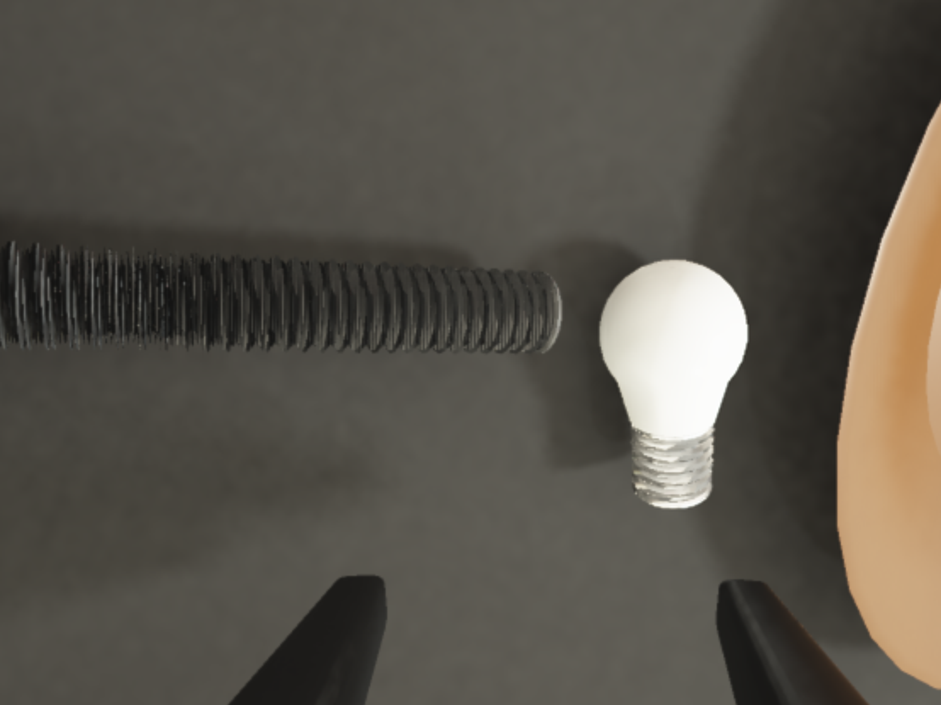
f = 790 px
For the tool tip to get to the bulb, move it 0.7 inches right, 1.0 inches up and 0.8 inches forward.
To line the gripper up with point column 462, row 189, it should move 0.5 inches left and 2.0 inches up.
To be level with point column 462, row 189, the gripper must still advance 1.1 inches.
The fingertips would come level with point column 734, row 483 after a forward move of 2.1 inches.
